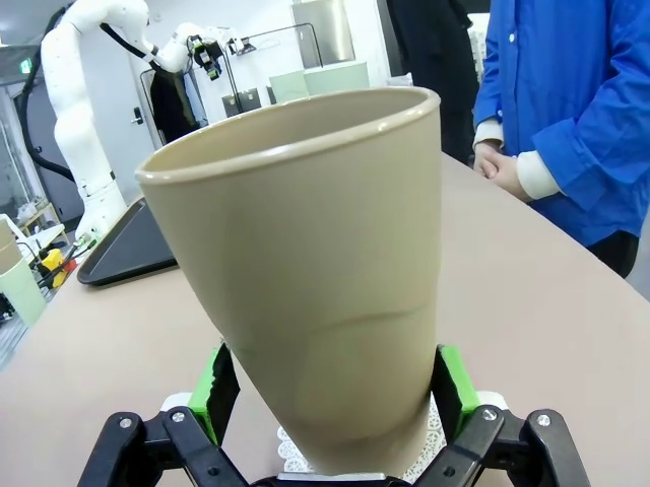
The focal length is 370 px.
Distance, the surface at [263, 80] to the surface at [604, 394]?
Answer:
4.202 metres
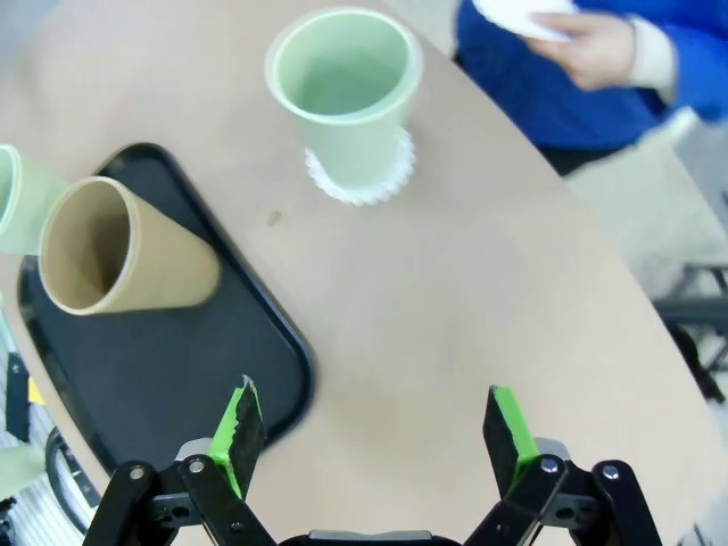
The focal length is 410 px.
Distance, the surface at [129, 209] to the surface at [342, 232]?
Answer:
0.195 metres
